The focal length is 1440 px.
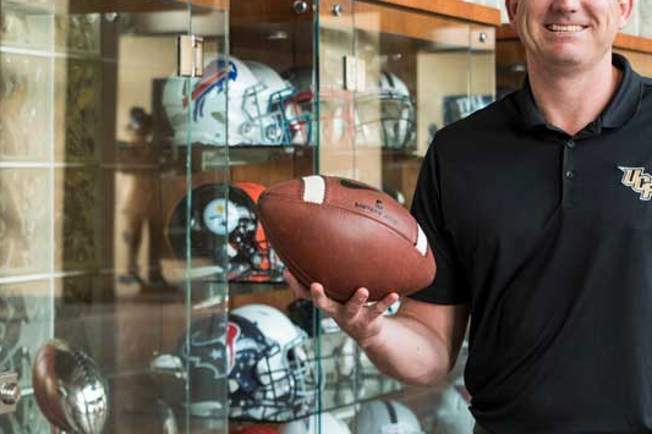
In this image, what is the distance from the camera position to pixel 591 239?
1.96 m

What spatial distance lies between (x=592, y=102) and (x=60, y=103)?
0.81m

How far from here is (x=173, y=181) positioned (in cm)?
251

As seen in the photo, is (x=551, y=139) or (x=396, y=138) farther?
(x=396, y=138)

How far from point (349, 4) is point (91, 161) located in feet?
3.20

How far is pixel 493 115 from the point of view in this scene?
2.12 m

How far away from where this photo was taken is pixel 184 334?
2.57m

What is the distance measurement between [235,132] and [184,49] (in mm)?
514

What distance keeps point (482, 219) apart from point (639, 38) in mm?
2750

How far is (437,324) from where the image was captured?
2115 mm

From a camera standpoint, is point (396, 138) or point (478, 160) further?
point (396, 138)

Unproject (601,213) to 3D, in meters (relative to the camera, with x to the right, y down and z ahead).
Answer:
(0.38, -0.01, 1.96)

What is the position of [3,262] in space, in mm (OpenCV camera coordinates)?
(-471, 65, 2115)

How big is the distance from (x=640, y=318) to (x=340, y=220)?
0.43 metres

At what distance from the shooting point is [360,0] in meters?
3.14

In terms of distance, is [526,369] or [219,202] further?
[219,202]

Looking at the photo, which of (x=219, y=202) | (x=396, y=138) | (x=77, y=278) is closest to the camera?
(x=77, y=278)

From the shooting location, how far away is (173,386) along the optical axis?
2.54 m

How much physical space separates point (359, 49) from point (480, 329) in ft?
3.99

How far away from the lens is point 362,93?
3.19m

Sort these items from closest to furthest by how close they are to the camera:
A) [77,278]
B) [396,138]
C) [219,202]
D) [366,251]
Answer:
1. [366,251]
2. [77,278]
3. [219,202]
4. [396,138]

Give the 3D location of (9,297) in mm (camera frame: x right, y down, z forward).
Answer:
(-462, 117, 2117)

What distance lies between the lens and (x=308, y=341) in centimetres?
314
